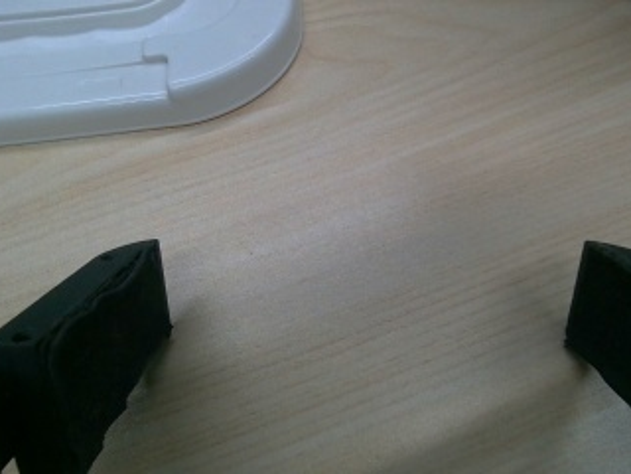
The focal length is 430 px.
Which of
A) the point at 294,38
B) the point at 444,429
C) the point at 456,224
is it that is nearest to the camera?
the point at 444,429

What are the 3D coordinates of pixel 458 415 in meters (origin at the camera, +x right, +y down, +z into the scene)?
(0.031, 0.039, 0.093)

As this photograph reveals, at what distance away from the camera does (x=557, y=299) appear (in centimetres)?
10.3

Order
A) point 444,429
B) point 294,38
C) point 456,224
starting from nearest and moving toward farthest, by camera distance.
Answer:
point 444,429, point 456,224, point 294,38

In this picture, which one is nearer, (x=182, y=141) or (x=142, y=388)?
(x=142, y=388)

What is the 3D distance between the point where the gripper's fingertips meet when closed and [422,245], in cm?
1.6

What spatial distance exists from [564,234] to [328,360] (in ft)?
0.23

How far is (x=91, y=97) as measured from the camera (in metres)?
0.12

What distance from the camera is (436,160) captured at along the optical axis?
12.1 centimetres

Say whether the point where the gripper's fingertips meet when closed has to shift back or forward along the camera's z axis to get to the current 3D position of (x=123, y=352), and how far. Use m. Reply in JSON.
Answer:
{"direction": "back", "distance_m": 0.040}

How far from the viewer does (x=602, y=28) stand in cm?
14.2

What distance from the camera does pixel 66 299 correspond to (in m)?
0.07

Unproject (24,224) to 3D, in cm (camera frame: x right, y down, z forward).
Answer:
(-7.9, -0.3, 11.8)

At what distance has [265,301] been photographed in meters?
0.11

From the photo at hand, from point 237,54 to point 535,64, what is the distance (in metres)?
0.10

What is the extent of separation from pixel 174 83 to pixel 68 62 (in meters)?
0.04

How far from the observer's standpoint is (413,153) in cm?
12.3

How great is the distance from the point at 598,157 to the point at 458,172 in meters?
0.04

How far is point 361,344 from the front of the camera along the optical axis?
3.94 inches

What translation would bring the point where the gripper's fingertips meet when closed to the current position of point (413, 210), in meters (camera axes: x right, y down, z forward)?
(0.013, -0.015, 0.002)

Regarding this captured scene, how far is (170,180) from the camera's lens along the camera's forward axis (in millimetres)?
122

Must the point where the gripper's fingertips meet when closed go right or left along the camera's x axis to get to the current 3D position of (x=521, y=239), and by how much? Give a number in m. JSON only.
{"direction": "right", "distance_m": 0.041}

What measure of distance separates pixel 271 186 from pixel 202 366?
1.98 inches

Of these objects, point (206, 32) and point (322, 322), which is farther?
point (206, 32)

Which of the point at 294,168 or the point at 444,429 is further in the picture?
the point at 294,168

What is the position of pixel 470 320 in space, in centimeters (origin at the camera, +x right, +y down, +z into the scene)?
(3.7, 2.0, 10.1)

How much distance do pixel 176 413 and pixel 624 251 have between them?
0.10 m
